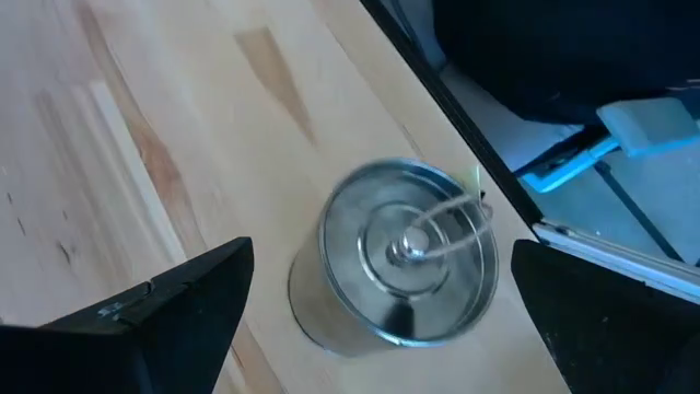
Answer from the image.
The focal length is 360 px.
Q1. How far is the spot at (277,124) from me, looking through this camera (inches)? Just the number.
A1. 10

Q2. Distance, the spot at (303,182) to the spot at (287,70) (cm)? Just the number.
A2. 10

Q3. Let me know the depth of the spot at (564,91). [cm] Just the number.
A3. 60

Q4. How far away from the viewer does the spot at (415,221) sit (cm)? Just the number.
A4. 15

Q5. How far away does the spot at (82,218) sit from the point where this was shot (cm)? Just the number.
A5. 19

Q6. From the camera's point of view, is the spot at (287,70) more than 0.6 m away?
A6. No.

